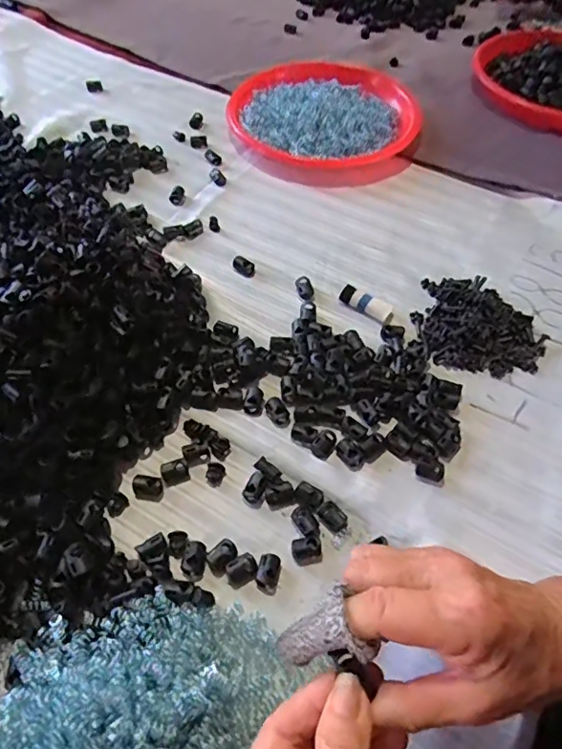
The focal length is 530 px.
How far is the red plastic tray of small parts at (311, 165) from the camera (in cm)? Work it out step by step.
Endpoints: (226, 123), (422, 123)
Physical size ≈ 23.7 cm
Apparent size = 422 − 226 = 196 px
Distance = focal length × physical size / apparent size = 530 × 23.7 / 196 = 64.1 cm
